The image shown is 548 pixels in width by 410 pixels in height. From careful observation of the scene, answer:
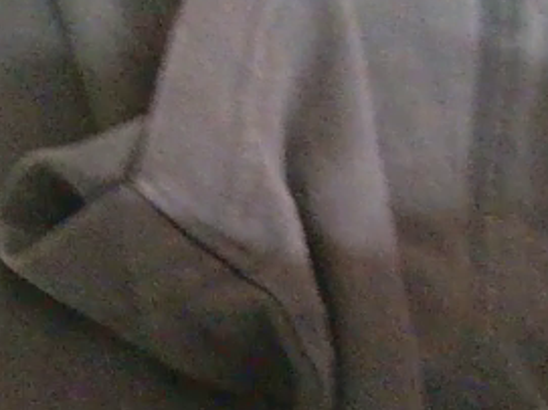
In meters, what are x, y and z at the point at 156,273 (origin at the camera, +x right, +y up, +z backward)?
(-0.022, -0.013, -0.149)

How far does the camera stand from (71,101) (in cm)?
16.8

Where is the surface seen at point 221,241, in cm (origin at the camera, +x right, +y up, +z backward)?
(-1.0, -0.7, -15.0)

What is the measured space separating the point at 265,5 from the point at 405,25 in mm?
54

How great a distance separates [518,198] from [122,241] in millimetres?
124

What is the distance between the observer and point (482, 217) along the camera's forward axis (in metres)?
0.218

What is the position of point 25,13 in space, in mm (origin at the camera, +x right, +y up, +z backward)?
(-53, 40, -169)

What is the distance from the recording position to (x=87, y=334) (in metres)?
0.160

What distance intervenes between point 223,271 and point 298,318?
0.018m

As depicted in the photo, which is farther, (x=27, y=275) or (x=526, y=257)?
(x=526, y=257)

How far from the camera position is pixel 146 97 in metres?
0.170

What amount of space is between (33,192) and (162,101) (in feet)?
0.098

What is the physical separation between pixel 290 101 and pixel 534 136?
3.45 inches

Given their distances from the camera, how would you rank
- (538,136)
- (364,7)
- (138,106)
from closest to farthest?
1. (138,106)
2. (364,7)
3. (538,136)

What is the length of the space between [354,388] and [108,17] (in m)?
0.095

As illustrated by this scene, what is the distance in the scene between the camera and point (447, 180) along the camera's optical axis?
21.5 cm

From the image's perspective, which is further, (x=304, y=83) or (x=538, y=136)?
(x=538, y=136)

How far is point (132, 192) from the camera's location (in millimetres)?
144

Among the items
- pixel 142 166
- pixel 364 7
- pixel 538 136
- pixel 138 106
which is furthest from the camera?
pixel 538 136

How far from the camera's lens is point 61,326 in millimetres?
158

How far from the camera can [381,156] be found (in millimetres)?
201

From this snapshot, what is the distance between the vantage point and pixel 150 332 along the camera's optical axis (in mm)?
154

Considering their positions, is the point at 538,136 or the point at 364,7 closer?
the point at 364,7
